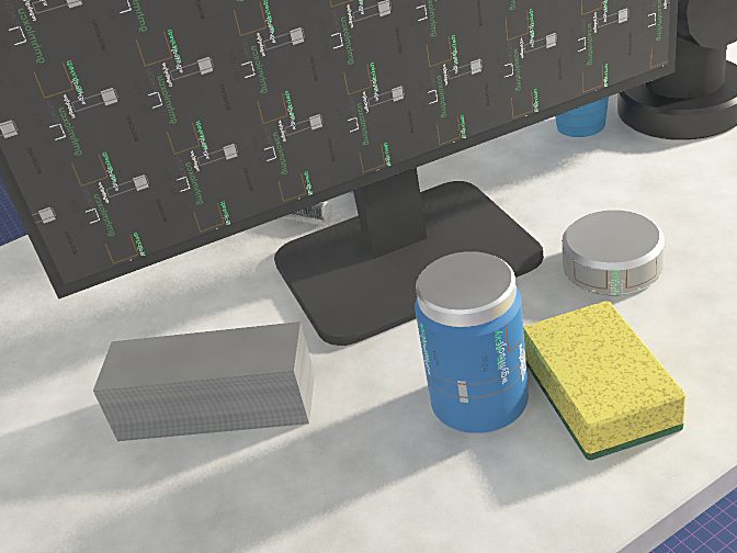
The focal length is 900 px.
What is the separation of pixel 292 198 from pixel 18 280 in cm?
35.0

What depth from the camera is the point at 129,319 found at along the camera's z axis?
846 millimetres

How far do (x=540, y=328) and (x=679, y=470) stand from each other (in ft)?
0.475

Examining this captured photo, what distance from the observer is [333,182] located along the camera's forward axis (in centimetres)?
77.0

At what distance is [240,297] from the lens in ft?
2.773

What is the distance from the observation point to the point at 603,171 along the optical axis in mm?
915

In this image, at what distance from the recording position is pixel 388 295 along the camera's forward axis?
0.796 meters

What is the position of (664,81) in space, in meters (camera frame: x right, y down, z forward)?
(0.306, -0.202, 0.936)

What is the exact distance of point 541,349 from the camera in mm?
673

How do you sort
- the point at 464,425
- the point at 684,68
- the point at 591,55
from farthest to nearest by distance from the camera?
the point at 684,68 > the point at 591,55 > the point at 464,425

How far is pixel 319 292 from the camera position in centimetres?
81.6

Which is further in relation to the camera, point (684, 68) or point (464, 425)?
point (684, 68)

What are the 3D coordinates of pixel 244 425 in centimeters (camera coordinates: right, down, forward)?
(-9.7, 11.6, 70.4)

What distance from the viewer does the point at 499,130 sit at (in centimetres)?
81.1

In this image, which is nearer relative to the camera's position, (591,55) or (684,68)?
(591,55)

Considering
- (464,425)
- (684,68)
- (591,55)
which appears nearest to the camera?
(464,425)

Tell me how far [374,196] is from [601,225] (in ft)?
0.657

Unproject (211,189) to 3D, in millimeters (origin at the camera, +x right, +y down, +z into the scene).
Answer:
(-127, -70, 727)

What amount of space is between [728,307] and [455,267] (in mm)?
251

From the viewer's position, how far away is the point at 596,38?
0.801m

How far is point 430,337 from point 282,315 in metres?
0.229

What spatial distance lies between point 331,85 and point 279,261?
8.14 inches
